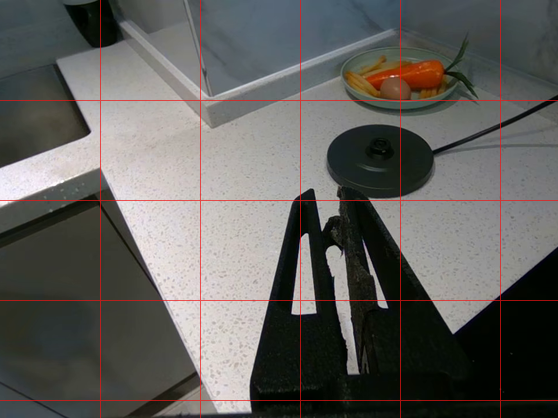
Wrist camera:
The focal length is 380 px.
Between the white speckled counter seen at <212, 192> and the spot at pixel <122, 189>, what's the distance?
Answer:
0.128 metres
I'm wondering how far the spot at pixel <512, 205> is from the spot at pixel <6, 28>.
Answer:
1.074 metres
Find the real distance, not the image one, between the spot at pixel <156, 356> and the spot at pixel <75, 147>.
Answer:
0.576 metres
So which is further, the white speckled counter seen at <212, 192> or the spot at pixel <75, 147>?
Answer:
the spot at pixel <75, 147>
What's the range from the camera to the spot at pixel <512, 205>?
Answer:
0.419 metres
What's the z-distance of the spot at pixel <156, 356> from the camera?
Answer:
0.953 metres
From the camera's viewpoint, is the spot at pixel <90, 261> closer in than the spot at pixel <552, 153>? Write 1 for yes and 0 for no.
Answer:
0
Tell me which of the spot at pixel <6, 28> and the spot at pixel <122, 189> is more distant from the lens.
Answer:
the spot at pixel <6, 28>
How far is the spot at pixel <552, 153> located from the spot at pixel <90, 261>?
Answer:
0.735 metres
